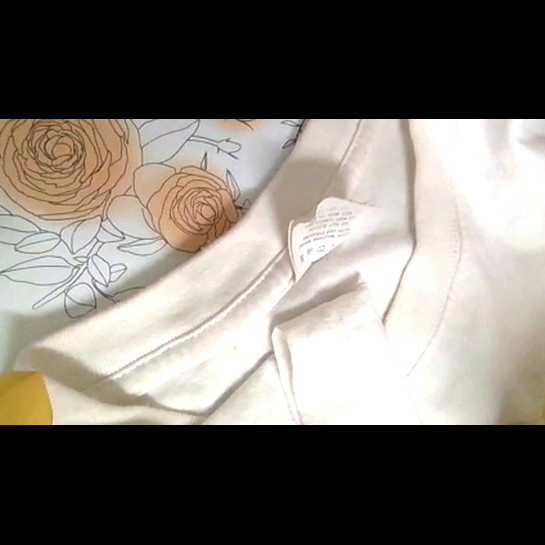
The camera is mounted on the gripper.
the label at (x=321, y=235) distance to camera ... 17.5 centimeters.
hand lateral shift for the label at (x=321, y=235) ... 1.0 centimeters right.
